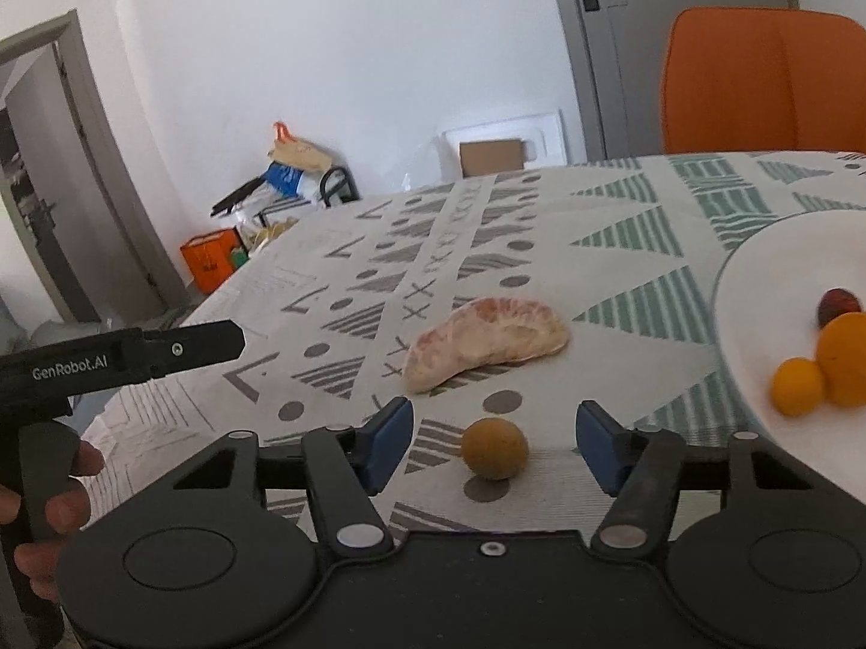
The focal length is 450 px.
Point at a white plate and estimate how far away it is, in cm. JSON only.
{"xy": [775, 264], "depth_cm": 19.5}
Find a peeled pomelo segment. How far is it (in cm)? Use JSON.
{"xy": [488, 342], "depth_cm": 22.9}
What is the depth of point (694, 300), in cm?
22.7
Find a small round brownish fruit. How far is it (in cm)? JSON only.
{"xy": [494, 448], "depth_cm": 16.6}
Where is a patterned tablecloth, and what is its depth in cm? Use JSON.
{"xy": [631, 240], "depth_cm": 29.3}
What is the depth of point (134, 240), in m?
2.05
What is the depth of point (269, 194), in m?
1.75
